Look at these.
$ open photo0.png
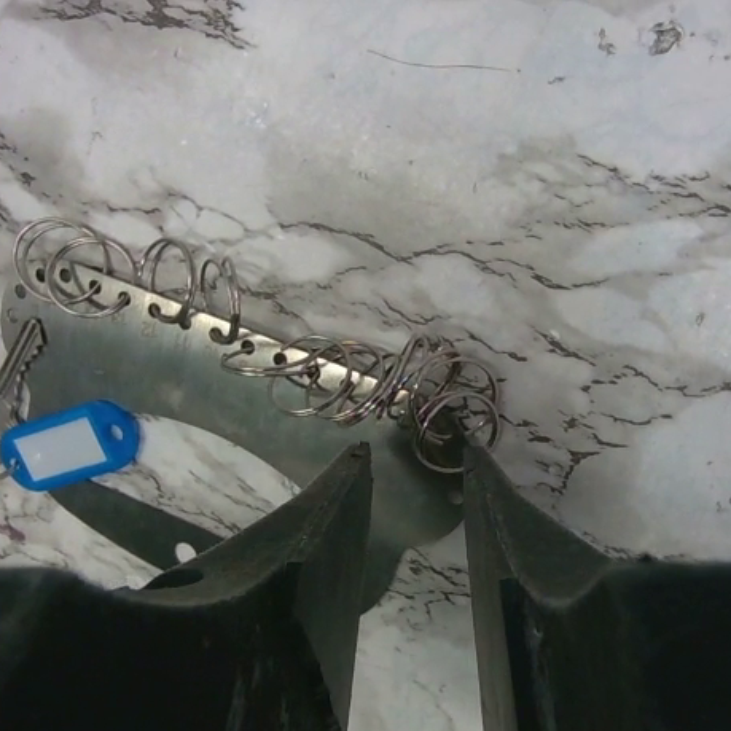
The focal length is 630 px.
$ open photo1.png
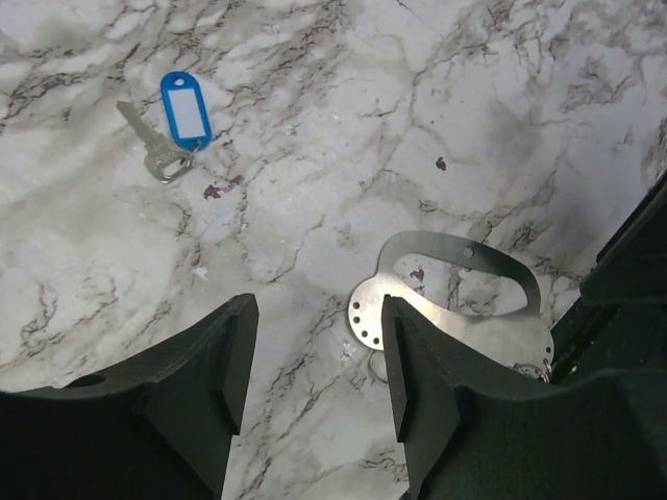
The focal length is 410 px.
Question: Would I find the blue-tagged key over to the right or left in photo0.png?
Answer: left

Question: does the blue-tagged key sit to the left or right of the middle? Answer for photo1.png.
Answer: left

